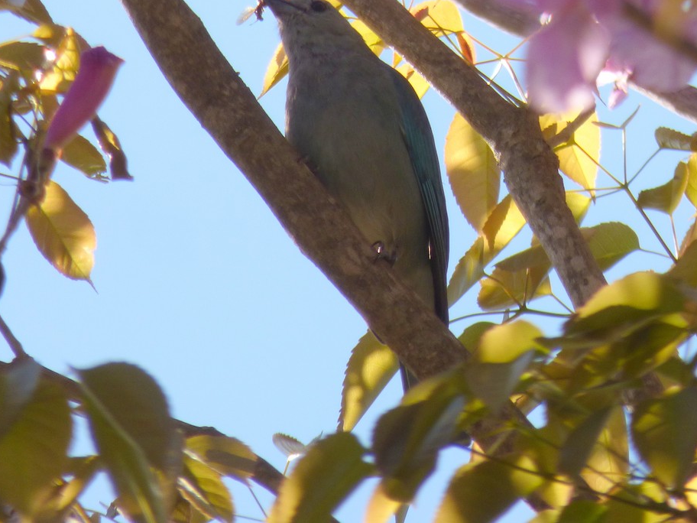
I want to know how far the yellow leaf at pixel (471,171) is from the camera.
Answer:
471 mm.
